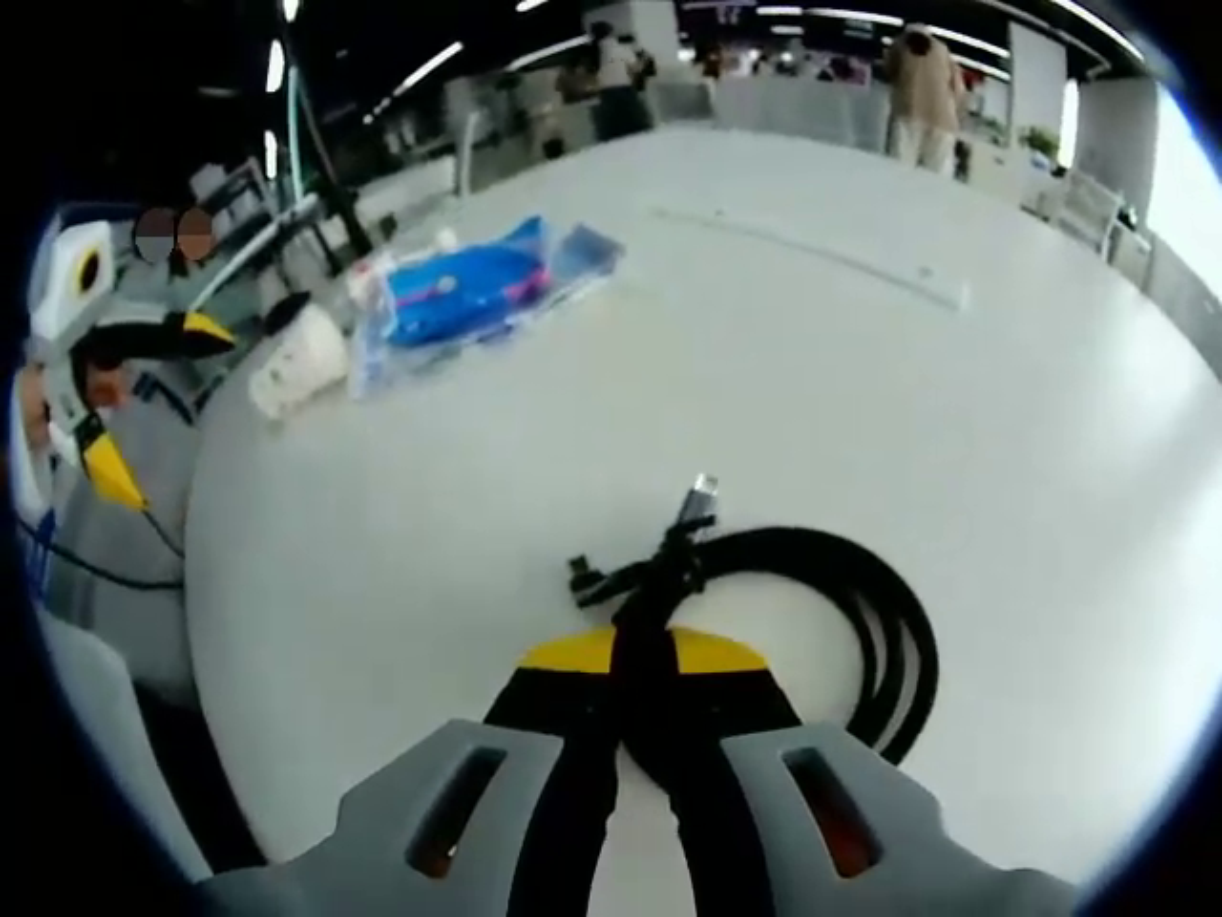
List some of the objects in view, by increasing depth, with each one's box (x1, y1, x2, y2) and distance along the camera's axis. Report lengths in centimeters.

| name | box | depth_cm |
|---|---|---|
| white paper cup | [248, 302, 349, 420] | 22.3 |
| blue plastic package | [386, 216, 548, 348] | 26.1 |

